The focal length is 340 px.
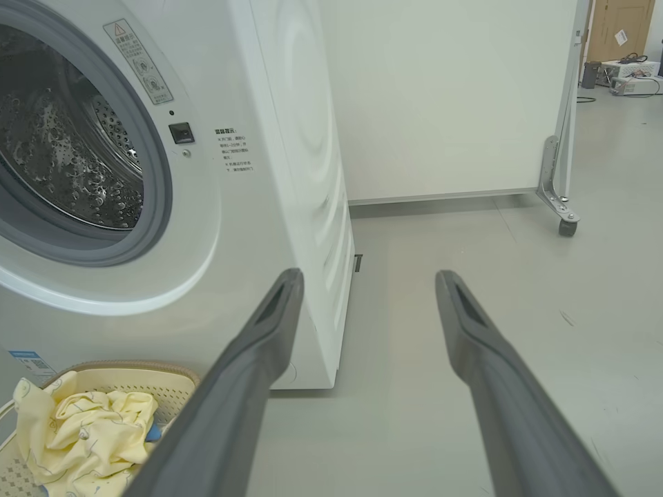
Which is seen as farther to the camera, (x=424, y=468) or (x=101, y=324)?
(x=101, y=324)

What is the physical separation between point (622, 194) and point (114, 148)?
1.292 meters

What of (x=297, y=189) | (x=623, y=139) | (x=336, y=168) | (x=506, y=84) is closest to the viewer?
(x=297, y=189)

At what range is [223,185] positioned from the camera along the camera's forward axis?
347 millimetres

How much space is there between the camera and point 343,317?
2.131ft

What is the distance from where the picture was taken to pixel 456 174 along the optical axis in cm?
88.9

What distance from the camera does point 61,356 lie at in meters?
0.552

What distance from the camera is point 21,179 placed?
47.9cm

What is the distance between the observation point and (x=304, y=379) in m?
0.520

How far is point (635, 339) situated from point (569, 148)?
55.0 centimetres

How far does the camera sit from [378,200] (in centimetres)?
94.5

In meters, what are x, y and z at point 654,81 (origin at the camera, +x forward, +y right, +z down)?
(1.802, 1.905, -0.988)

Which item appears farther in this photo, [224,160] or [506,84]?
[506,84]

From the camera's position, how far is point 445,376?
1.770 feet

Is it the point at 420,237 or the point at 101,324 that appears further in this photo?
the point at 420,237

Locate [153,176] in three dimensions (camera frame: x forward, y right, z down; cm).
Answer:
(36.8, -18.7, -7.6)

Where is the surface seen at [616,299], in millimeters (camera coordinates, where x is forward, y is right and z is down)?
(606, 545, 98)

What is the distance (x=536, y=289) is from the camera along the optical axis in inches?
26.28

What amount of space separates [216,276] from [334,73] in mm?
600

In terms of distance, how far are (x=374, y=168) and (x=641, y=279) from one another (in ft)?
2.103

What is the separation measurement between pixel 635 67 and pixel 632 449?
8.482ft

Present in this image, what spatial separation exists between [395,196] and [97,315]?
28.06 inches

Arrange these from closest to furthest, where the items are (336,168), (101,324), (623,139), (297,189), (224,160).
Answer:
(224,160), (297,189), (101,324), (336,168), (623,139)
